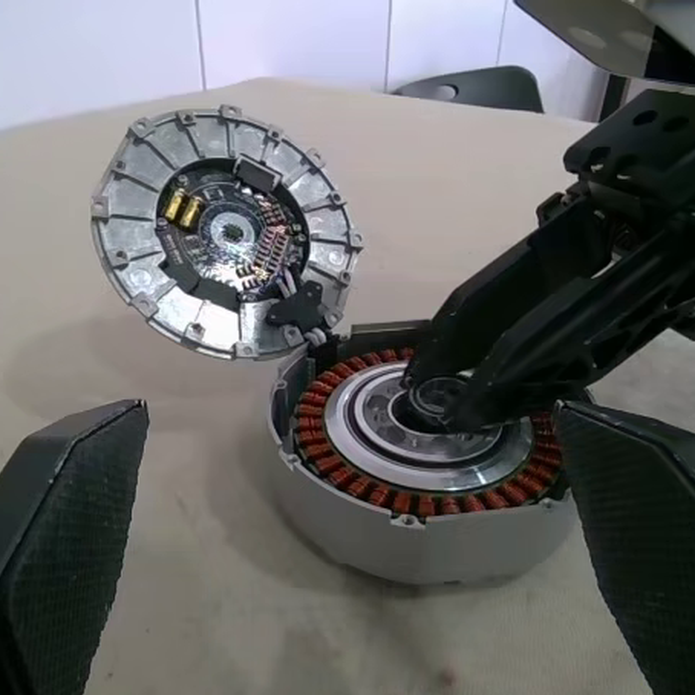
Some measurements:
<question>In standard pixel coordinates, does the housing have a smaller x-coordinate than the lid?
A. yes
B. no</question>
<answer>B.</answer>
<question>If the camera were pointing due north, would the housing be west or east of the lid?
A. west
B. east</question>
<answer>B.</answer>
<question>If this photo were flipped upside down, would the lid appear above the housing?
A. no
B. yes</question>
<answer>A.</answer>
